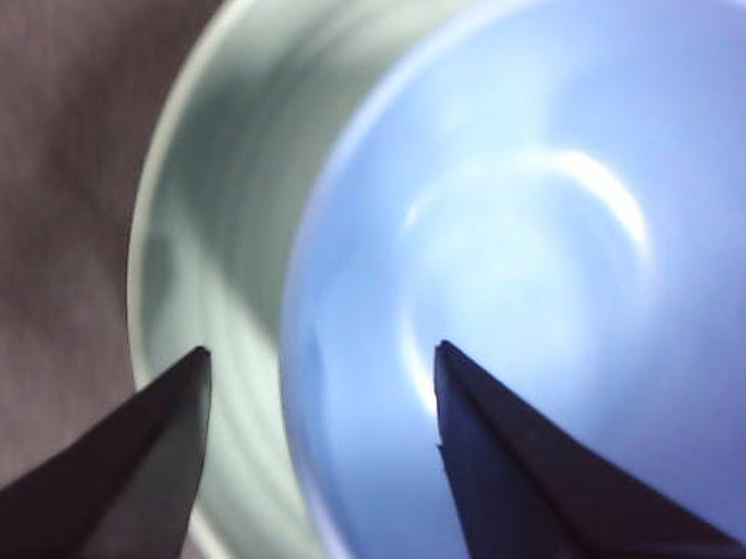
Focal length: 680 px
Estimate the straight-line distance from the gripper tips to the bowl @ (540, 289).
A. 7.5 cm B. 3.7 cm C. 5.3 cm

A

